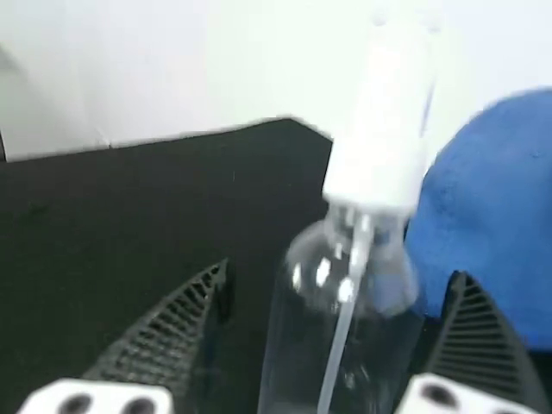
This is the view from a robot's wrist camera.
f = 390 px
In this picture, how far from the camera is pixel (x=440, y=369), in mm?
approx. 83mm
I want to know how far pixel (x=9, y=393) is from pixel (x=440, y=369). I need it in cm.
approx. 18.3cm
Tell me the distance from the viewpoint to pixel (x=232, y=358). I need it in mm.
approx. 199mm
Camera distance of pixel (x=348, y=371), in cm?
approx. 12.3cm
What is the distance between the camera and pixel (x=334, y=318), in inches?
approx. 4.6in
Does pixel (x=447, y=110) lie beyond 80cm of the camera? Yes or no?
no
